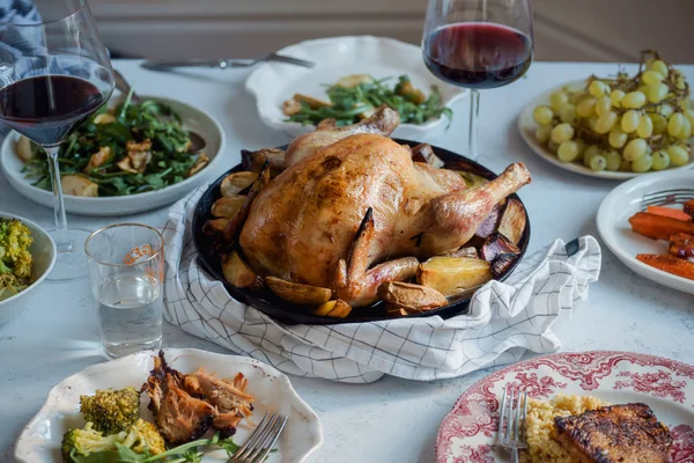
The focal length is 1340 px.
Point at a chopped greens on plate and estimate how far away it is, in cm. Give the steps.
Position in the image: (119, 153)
Edge pixels: (24, 167), (202, 153)
Size in pixels = √((202 - 24)² + (167 - 153)²) = 179 px
True size ≈ 18.2 cm
Depth = focal length × true size / size in pixels = 1340 × 18.2 / 179 = 136.2 cm
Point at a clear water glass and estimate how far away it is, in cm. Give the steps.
Position in the image: (127, 286)
Edge pixels: (123, 223), (132, 352)
Size in pixels = √((132 - 123)² + (352 - 223)²) = 129 px
True size ≈ 10.7 cm
Depth = focal length × true size / size in pixels = 1340 × 10.7 / 129 = 111.1 cm
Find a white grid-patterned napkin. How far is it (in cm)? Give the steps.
Position in the image: (386, 339)
Edge pixels: (168, 315), (584, 298)
Size in pixels = √((584 - 168)² + (315 - 298)²) = 416 px
True size ≈ 35.4 cm
Depth = focal length × true size / size in pixels = 1340 × 35.4 / 416 = 114.0 cm
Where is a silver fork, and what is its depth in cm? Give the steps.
Position in the image: (224, 63)
Edge pixels: (141, 65), (312, 63)
Size in pixels = √((312 - 141)² + (65 - 63)²) = 171 px
True size ≈ 20.3 cm
Depth = focal length × true size / size in pixels = 1340 × 20.3 / 171 = 159.1 cm
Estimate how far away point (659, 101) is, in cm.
136.6
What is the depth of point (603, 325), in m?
1.188
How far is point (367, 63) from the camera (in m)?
1.593
